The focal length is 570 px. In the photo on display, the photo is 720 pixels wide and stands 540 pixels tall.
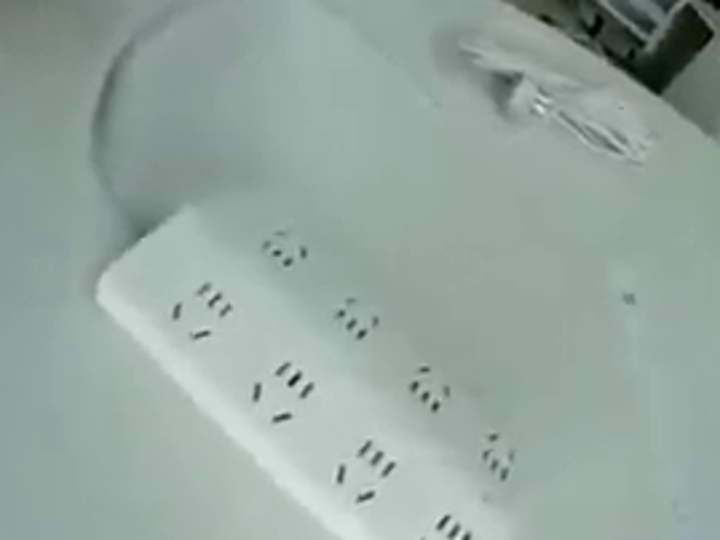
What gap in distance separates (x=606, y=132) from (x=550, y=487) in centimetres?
38.3

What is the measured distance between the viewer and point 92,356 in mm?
212

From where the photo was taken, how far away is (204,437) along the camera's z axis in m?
0.215

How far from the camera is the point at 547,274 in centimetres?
37.9

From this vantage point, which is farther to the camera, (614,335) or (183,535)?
(614,335)

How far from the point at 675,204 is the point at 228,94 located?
513mm

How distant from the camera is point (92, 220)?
24.7cm

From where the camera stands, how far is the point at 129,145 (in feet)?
0.925

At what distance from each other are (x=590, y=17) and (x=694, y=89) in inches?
30.77

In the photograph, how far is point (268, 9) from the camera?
1.385 ft

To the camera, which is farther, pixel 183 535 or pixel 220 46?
pixel 220 46

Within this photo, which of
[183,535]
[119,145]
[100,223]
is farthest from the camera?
[119,145]

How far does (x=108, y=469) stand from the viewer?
7.48 inches

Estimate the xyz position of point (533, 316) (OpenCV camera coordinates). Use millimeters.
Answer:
(111, 28, 347)

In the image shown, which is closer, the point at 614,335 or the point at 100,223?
the point at 100,223

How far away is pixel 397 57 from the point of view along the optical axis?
46.0 cm

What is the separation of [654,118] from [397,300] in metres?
0.649

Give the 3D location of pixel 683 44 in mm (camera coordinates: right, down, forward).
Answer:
(1769, -1258, 2530)

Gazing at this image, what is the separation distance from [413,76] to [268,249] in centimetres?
27.0

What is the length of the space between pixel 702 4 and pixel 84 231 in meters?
3.821

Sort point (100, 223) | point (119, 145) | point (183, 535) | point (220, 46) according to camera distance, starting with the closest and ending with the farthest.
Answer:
1. point (183, 535)
2. point (100, 223)
3. point (119, 145)
4. point (220, 46)

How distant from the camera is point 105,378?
0.687ft

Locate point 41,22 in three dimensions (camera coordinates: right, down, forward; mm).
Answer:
(-207, -171, 307)
